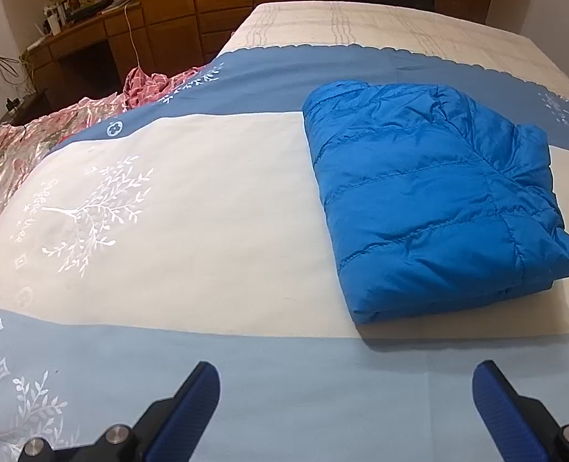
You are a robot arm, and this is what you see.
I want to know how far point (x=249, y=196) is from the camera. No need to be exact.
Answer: 0.39 m
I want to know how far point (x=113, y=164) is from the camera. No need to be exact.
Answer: 0.47 m
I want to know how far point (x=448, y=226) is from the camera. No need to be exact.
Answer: 0.24 m
